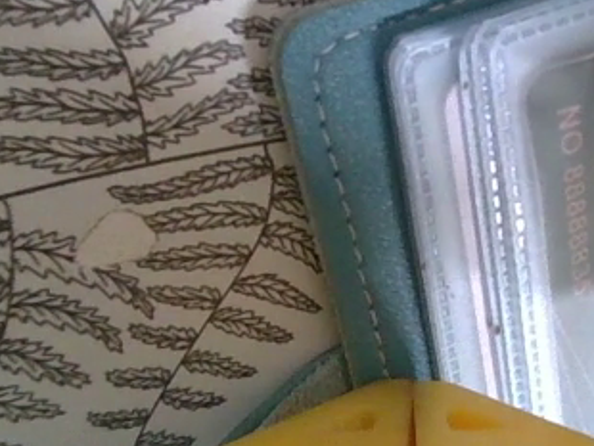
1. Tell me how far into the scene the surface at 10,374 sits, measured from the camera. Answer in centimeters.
About 8.0 centimeters.
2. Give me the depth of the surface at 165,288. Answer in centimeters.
About 8.3 centimeters.
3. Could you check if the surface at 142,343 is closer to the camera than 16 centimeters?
Yes.
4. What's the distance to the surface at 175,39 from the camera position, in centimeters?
About 7.2 centimeters.
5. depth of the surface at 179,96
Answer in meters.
About 0.074 meters.
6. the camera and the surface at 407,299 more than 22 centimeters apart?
No.
